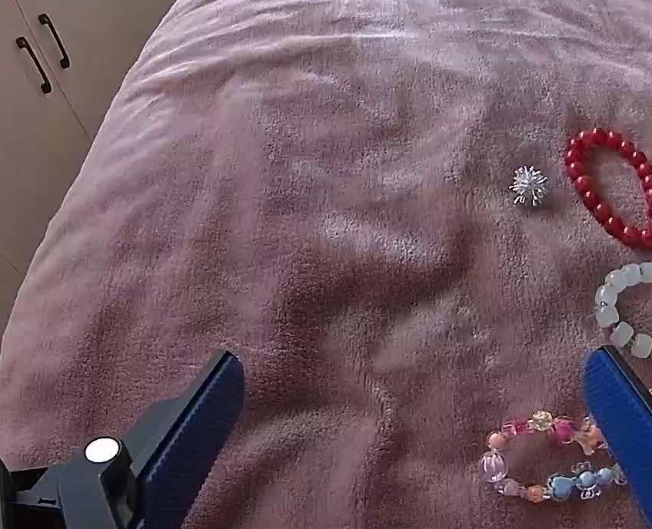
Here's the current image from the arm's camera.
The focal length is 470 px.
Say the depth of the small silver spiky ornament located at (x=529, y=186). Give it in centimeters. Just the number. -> 21.7
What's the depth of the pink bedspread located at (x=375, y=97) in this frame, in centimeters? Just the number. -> 26.9
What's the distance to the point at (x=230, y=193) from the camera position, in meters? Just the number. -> 0.249
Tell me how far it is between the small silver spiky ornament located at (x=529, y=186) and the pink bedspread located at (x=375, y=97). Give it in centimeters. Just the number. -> 10.8
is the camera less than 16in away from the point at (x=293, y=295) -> Yes.
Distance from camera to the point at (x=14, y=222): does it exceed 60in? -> No.
